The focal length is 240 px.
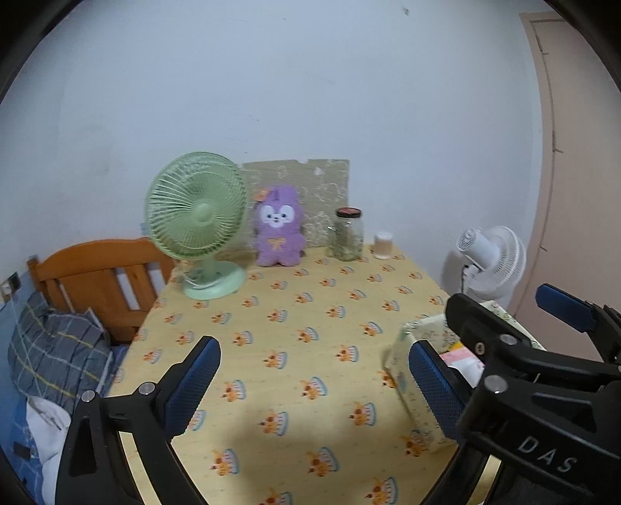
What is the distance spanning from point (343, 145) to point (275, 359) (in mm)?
597

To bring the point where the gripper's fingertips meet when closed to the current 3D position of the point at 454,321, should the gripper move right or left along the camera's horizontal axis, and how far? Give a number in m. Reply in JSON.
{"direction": "right", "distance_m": 0.069}

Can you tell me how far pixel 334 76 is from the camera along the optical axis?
523mm

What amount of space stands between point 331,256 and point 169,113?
669mm

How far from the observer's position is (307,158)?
63.7cm

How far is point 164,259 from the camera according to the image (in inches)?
26.00

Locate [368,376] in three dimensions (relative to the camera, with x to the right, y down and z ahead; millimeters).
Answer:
(83, 158, 330)

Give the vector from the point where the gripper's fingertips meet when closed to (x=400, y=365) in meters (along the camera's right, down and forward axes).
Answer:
(0.116, 0.090, 0.155)

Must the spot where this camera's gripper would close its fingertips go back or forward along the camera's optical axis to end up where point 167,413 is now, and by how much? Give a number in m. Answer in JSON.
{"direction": "back", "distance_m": 0.072}

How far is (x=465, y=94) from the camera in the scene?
22.19 inches

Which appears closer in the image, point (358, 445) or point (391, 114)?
point (358, 445)

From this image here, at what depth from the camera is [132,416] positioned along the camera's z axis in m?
0.05

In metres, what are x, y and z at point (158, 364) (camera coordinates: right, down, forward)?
(-0.271, 0.163, 0.332)

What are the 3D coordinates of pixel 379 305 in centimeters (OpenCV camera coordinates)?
(14.0, 7.2, 48.8)

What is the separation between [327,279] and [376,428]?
0.38 metres

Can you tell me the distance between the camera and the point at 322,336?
413 mm

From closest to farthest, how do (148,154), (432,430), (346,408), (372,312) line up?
1. (432,430)
2. (346,408)
3. (372,312)
4. (148,154)

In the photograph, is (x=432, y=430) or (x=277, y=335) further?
(x=277, y=335)

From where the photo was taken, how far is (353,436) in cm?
24.3

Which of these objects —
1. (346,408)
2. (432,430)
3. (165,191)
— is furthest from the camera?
(165,191)

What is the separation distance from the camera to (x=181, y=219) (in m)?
0.38

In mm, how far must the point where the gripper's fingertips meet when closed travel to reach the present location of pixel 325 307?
361

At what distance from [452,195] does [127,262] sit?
1193 mm

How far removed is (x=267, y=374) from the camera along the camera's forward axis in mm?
337

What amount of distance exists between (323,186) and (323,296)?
0.35 m

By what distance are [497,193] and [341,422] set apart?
106.1cm

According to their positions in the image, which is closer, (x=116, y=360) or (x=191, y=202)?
(x=191, y=202)
